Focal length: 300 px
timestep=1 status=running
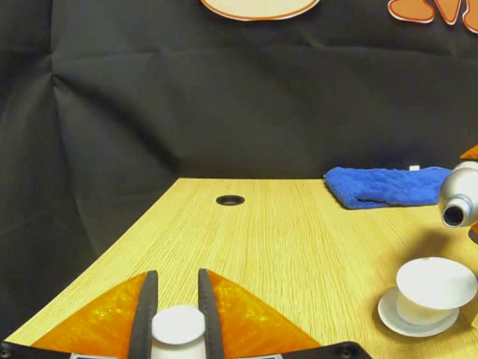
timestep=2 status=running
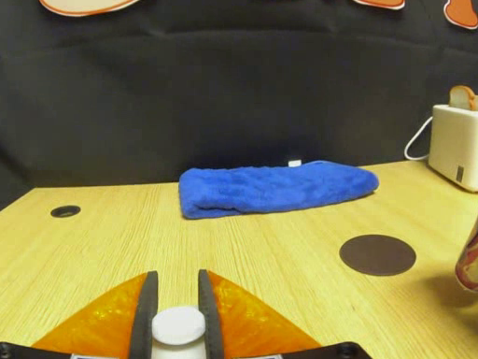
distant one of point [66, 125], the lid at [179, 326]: Point [66, 125].
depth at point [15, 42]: 400 mm.
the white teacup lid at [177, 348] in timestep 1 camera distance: 88 mm.
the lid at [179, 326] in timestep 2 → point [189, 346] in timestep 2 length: 11 mm.
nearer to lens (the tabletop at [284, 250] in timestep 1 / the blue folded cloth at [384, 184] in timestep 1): The tabletop.
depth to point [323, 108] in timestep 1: 612 mm.
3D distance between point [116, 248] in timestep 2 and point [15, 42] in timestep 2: 488 mm.
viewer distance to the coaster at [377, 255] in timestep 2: 311 mm.
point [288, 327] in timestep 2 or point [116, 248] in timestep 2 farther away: Point [116, 248] in timestep 2.
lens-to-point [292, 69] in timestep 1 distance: 580 mm.
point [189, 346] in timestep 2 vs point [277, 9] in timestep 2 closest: Point [189, 346] in timestep 2.
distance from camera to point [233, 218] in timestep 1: 503 mm.
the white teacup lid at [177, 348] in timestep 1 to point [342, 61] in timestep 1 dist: 632 mm.
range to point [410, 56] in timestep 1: 527 mm.
